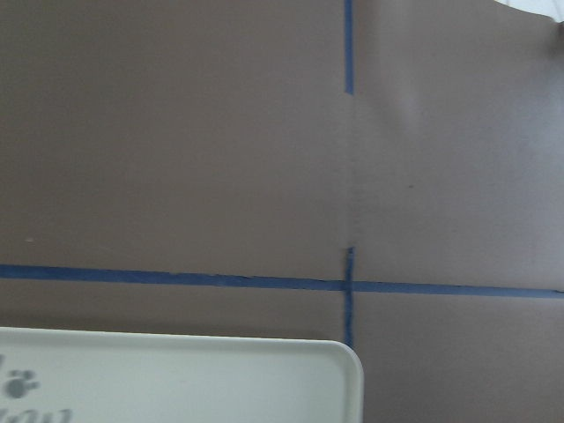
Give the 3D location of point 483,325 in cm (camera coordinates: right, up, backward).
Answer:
(21.8, -12.1, -44.4)

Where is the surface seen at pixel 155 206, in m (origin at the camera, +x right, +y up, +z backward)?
(-0.107, 0.006, -0.347)

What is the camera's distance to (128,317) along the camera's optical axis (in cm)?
32.0

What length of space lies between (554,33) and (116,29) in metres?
0.613

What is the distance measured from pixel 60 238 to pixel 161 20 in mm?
221

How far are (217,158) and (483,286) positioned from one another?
322 mm

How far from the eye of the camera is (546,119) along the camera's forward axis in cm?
55.7

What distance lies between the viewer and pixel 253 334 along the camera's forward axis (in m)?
0.352

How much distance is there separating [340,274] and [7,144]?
0.992 feet

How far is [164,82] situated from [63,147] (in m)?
0.105

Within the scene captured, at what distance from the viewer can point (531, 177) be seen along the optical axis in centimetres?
52.1

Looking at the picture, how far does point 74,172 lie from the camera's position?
330mm

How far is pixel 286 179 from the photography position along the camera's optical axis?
0.397 m

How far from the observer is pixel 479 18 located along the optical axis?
55.2 centimetres

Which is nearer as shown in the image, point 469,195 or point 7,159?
point 7,159

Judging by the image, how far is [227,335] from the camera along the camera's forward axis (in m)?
0.344

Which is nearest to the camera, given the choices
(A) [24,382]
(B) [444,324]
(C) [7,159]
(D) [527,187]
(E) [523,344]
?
(A) [24,382]

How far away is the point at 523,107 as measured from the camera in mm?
545

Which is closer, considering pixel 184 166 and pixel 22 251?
pixel 22 251

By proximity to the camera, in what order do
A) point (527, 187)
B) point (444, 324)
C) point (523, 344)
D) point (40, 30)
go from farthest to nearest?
point (527, 187)
point (523, 344)
point (444, 324)
point (40, 30)

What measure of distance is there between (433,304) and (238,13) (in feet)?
1.182

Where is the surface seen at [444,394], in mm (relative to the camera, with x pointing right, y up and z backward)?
(162, -180, -408)

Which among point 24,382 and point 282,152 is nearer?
point 24,382
